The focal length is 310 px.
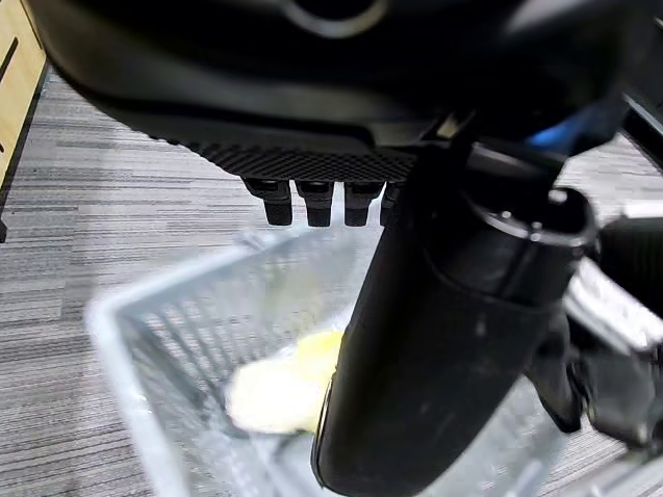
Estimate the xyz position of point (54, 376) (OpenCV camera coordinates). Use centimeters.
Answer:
(-49.4, 23.0, 57.8)

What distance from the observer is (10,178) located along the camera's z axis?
0.80 m

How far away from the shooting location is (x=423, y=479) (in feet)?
0.27

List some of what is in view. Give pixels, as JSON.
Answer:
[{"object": "basket", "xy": [125, 332]}, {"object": "yellow vegetable", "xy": [275, 389]}]

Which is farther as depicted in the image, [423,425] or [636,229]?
[636,229]

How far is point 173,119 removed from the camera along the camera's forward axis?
0.177ft

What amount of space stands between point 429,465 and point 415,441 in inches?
0.49

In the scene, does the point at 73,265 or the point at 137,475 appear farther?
the point at 73,265

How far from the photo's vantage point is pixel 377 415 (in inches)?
2.69

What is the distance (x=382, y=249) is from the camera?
0.06m

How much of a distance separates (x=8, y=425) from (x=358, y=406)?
0.75m

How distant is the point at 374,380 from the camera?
0.06m

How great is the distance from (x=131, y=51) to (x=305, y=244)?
0.753 ft

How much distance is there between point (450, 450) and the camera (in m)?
0.07

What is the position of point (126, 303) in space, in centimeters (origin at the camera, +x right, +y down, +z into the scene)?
(-14.3, 3.9, 22.8)

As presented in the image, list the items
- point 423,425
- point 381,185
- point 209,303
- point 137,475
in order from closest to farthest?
1. point 423,425
2. point 381,185
3. point 209,303
4. point 137,475

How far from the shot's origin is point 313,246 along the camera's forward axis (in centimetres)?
27.9

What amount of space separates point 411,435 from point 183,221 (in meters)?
0.88
